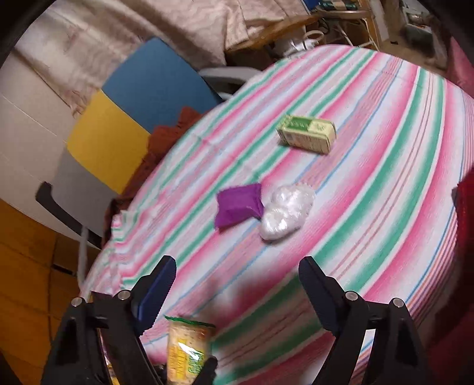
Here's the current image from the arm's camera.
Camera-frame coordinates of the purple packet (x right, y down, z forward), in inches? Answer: (0.1, -0.2, 7.6)
